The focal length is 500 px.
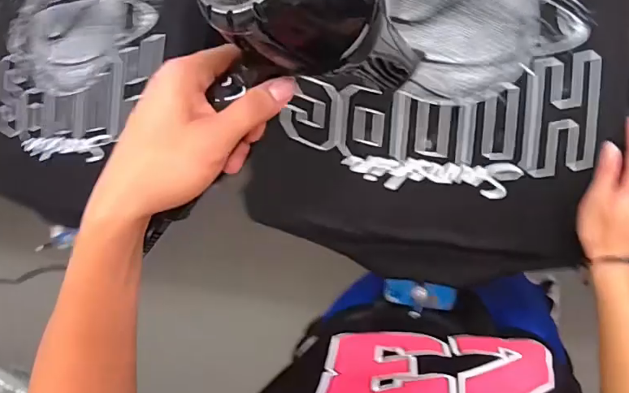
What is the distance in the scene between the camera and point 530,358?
0.378 m

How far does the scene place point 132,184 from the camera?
273 mm

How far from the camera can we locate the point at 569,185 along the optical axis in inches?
18.46

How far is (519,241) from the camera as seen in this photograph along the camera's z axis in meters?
0.500

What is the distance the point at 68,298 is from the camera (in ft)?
0.962

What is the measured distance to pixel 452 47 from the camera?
0.490m

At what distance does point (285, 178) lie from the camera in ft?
1.841

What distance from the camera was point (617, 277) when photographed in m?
0.404

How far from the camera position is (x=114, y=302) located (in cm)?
30.4

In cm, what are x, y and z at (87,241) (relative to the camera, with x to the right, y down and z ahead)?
(-14.0, 2.6, 28.5)
